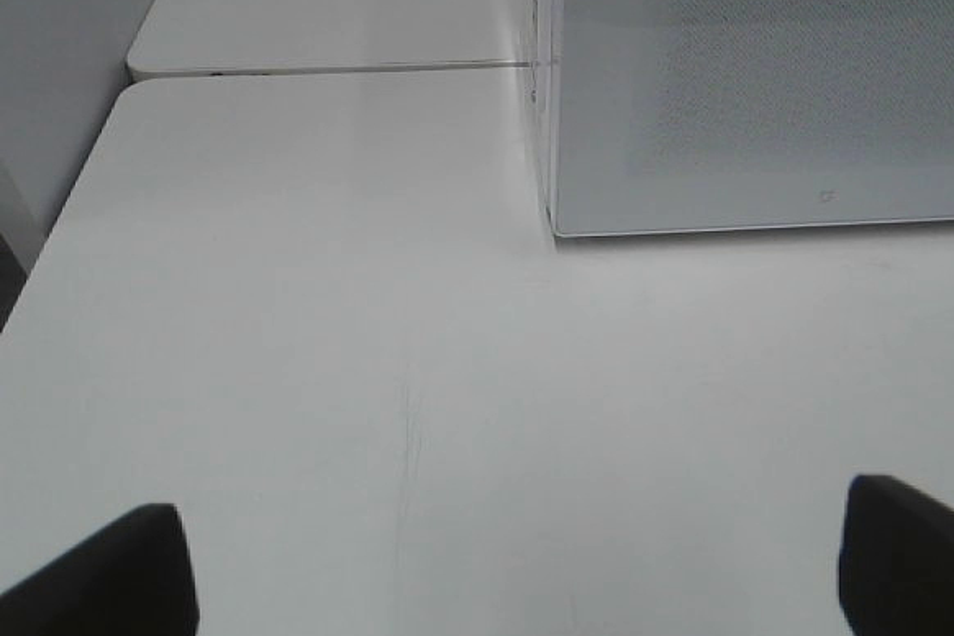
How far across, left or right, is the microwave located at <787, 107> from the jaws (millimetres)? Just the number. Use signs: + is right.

+168

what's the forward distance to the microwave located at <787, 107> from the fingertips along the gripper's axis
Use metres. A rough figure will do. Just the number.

0.41

